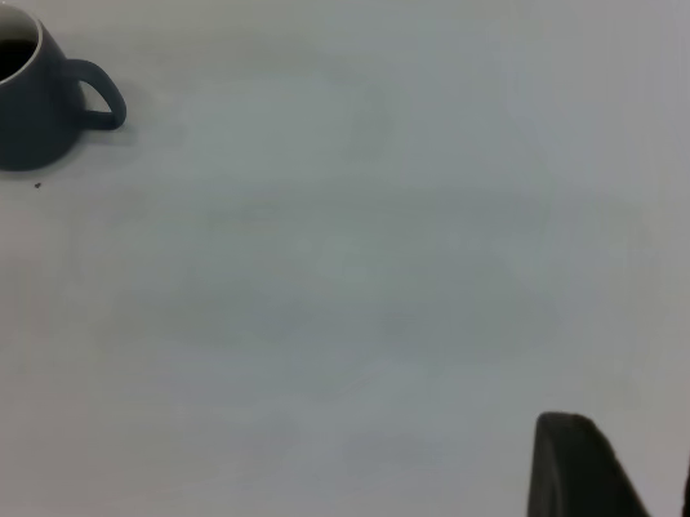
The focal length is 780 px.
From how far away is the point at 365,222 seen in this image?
0.531 metres

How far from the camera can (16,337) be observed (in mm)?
483

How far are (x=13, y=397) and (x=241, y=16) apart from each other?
33.1 cm

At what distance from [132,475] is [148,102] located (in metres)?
0.269

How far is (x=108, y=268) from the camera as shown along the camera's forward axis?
1.665ft

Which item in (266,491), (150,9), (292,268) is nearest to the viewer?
(266,491)

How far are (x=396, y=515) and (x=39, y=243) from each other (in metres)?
0.285

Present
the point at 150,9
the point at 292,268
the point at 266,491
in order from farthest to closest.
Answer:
the point at 150,9, the point at 292,268, the point at 266,491

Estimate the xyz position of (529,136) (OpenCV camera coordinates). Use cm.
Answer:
(13.2, -8.8, 56.7)

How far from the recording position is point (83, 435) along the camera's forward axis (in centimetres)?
45.6

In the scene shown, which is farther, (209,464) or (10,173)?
(10,173)

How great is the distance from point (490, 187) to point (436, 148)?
0.048 metres

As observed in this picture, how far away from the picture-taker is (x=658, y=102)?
22.98 inches

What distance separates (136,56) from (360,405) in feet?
1.041

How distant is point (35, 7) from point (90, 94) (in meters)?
0.104

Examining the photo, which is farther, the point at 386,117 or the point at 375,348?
the point at 386,117

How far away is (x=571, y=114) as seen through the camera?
1.892 feet

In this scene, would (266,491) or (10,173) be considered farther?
(10,173)

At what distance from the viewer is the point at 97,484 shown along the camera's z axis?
0.443 m

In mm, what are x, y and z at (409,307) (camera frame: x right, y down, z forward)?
(41, 31, 503)

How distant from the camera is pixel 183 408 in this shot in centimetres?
46.6

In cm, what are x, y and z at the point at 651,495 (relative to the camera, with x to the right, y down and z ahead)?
(17.3, 13.4, 45.3)

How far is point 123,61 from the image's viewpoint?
23.16 inches
